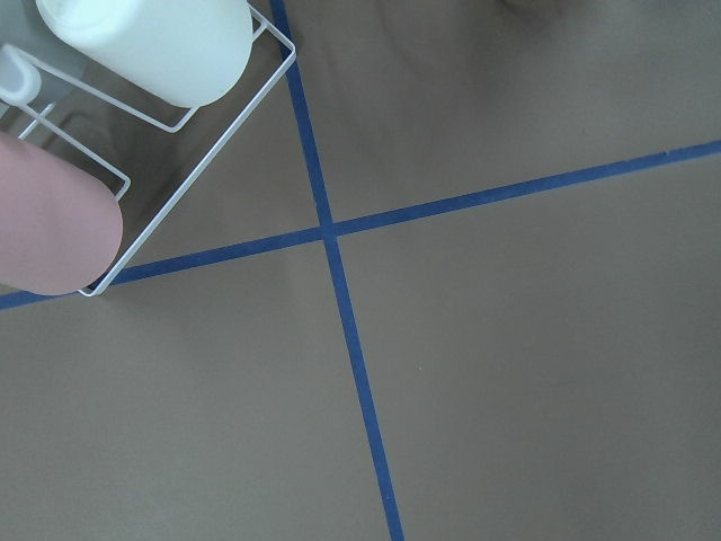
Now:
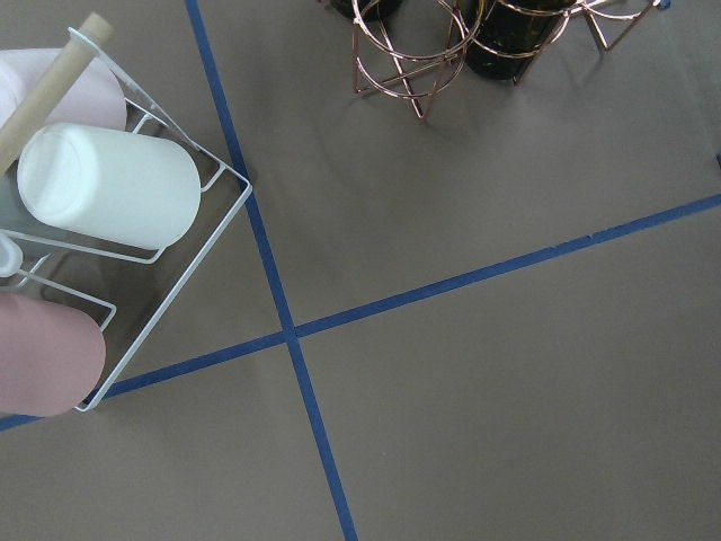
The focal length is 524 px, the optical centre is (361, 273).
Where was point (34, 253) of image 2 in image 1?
[45, 91]
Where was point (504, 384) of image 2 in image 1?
[555, 306]
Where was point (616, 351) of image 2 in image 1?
[676, 280]
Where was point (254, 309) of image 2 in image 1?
[289, 198]
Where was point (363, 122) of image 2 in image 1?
out of view
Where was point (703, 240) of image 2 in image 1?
out of view
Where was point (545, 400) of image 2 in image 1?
[596, 326]
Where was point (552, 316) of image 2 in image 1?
[615, 236]
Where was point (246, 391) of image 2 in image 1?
[274, 290]
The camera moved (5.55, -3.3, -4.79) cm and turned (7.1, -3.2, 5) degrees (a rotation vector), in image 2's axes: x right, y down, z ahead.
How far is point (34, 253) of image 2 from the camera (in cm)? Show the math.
In image 1: (45, 91)
Lens distortion: small
Without the rotation = (45, 91) rotated by (-7.1, 3.2, -5) degrees = (82, 190)
Disparity in y = 190 - 253 = -63 px
Pixels from centre = 190 - 273 = -83 px
Depth = (focal length · move down - pixels from centre · move ahead) / disparity = (524 · (-3.3) - (-83) · (-4.79)) / (-63) = (-1729.2 - 397.57) / (-63) = -2126.77 / (-63) = 33.8 cm
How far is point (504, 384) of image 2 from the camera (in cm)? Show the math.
In image 1: (555, 306)
Lens distortion: small
Without the rotation = (555, 306) rotated by (-7.1, 3.2, -5) degrees = (597, 354)
Disparity in x = 597 - 504 = 93 px
Pixels from centre = 597 - 361 = 236 px
Depth = (focal length · move right - pixels from centre · move ahead) / disparity = (524 · 5.55 - 236 · (-4.79)) / 93 = (2908.2 - (-1130.44)) / 93 = 4038.64 / 93 = 43.4 cm
